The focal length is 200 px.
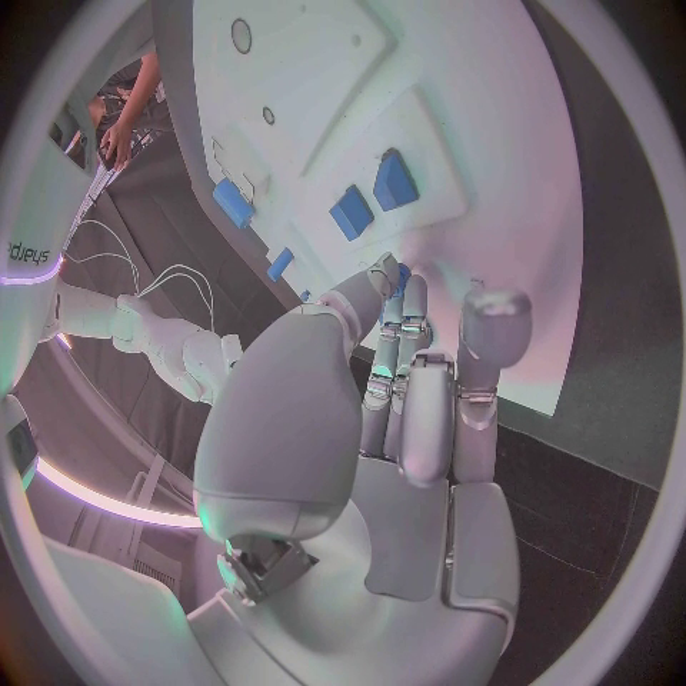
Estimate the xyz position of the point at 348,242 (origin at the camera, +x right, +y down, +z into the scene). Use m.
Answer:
(0.001, -0.070, 0.157)

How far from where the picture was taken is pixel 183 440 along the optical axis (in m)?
1.008

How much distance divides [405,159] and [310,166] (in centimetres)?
7.8

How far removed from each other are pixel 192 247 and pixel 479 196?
1.469m

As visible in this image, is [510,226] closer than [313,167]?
Yes

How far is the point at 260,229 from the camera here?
0.939 feet

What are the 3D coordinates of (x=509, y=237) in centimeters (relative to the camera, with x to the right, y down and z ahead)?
(7.6, -4.0, 6.7)

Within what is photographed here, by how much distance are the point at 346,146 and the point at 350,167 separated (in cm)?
1.1

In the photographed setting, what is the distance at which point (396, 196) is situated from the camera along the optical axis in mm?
77

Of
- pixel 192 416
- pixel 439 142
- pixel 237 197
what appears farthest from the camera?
pixel 192 416

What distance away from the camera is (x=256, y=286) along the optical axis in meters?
1.222

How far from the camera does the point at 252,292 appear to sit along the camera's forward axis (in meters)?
1.212

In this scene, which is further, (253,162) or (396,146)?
(253,162)

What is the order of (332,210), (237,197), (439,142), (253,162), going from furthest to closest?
1. (237,197)
2. (253,162)
3. (332,210)
4. (439,142)

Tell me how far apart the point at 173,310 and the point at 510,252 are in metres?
1.457

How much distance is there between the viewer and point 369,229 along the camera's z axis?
0.412 ft

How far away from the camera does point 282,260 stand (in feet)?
0.761

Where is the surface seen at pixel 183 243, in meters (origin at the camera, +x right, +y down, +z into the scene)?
(-1.063, -0.522, 0.929)

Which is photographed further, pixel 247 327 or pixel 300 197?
pixel 247 327

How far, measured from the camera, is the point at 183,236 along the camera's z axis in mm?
923

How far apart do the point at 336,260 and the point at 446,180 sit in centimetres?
13.9

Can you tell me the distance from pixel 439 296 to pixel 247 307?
1313 millimetres

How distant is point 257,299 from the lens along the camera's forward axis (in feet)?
4.051
